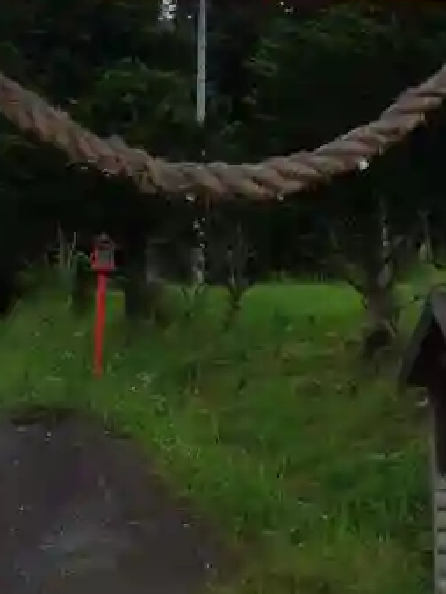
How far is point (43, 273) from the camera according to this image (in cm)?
2270

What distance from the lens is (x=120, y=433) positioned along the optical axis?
1368 centimetres

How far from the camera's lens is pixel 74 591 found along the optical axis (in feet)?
28.5

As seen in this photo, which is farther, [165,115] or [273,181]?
[165,115]

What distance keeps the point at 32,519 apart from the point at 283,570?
11.6 ft

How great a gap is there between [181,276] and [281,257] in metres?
8.01

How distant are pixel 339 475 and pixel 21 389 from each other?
7.13 metres

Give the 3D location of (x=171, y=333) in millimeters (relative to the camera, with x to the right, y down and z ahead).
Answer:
(-830, 566, 17505)

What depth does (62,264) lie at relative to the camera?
2201 cm

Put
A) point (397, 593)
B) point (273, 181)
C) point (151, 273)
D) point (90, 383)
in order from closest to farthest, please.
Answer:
point (273, 181), point (397, 593), point (90, 383), point (151, 273)

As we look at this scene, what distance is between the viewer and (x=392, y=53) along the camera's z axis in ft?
35.8

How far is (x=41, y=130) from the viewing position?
13.2ft

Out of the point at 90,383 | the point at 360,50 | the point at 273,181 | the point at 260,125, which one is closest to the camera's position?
the point at 273,181

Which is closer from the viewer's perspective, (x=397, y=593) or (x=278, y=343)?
(x=397, y=593)

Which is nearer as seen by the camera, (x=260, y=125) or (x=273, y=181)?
(x=273, y=181)

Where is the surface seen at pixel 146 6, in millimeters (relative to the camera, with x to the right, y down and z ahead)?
(-1382, -5265, 19347)

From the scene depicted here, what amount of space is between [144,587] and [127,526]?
68.3 inches

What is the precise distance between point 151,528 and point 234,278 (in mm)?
7988

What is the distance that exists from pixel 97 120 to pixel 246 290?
208 inches

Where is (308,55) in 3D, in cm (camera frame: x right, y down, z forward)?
(90, -255, 1136)

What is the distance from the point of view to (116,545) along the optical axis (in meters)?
9.96

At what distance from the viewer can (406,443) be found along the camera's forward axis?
10321mm

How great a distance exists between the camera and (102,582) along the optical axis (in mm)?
8954
